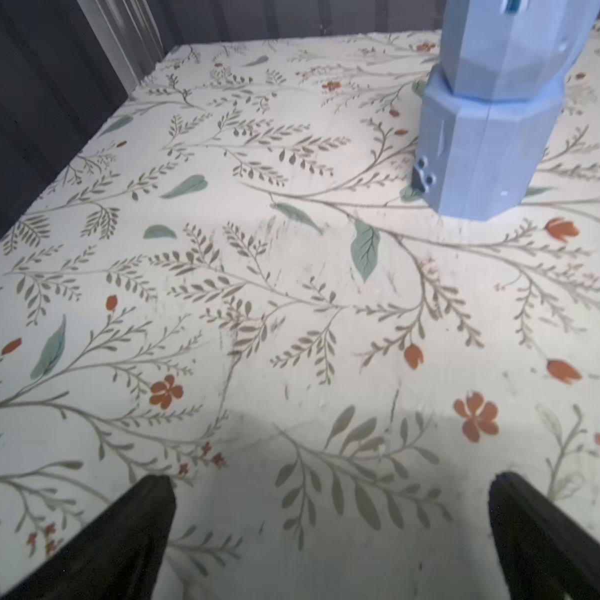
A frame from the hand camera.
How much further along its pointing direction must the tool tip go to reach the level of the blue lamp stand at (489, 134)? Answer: Approximately 96 mm
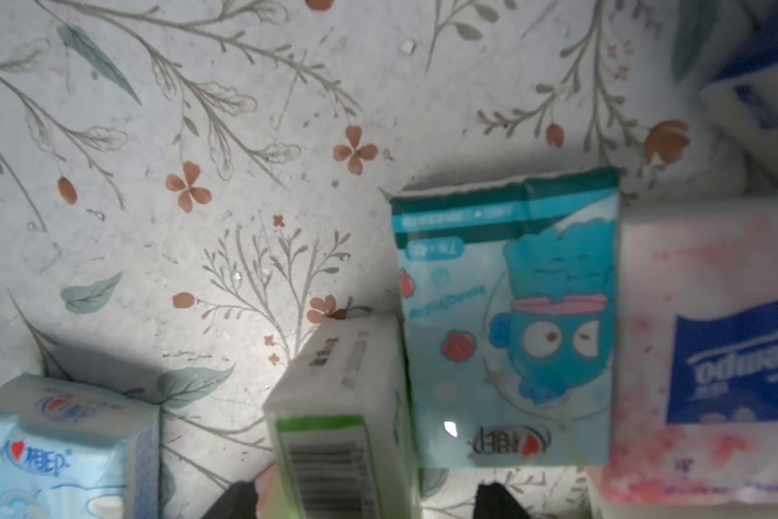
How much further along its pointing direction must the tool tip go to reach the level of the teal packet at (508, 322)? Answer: Approximately 18 mm
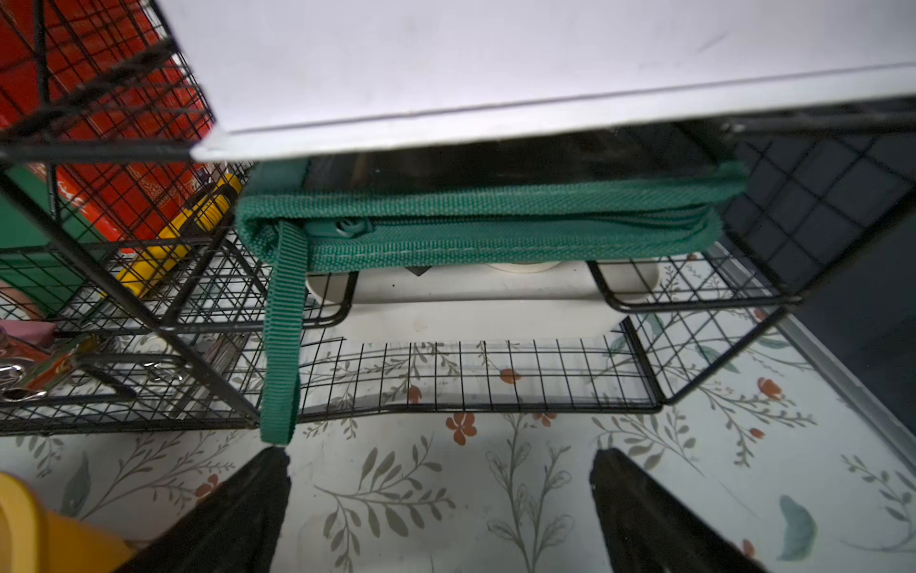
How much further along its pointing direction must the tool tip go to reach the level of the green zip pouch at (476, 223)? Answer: Approximately 53 mm
